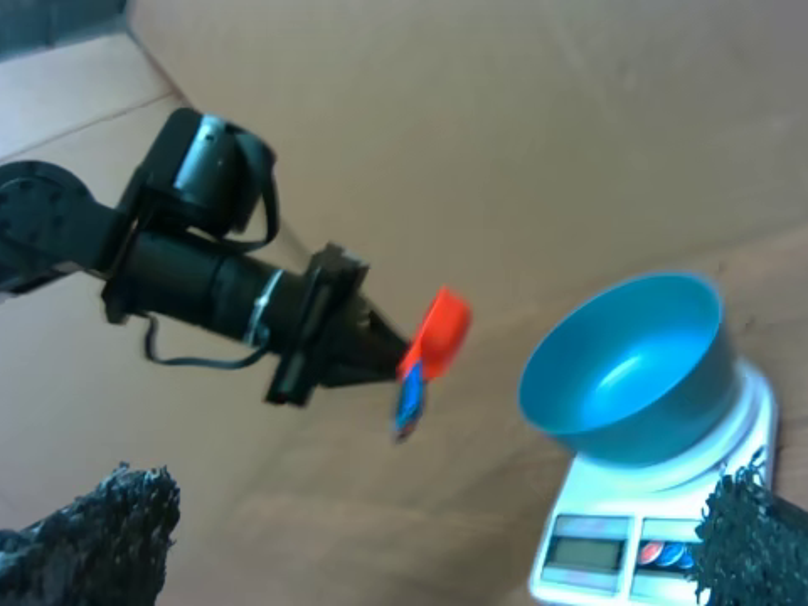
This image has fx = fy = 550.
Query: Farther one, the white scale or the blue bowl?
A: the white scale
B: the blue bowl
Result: B
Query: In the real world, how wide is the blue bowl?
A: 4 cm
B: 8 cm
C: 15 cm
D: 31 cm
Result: C
